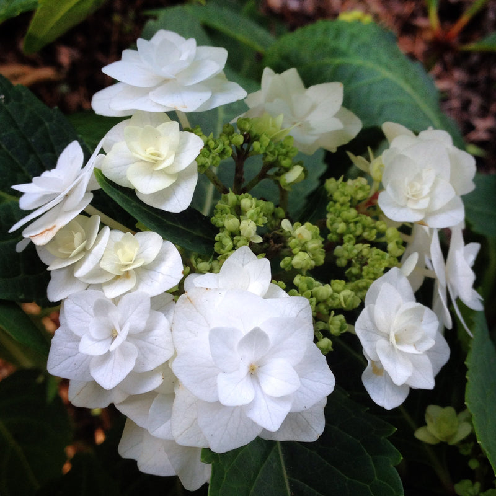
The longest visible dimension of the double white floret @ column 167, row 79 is 5 cm.
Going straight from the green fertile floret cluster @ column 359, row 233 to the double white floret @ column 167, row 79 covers 8 cm.
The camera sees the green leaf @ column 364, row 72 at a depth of 35 cm.
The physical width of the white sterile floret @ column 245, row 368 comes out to 5 cm.
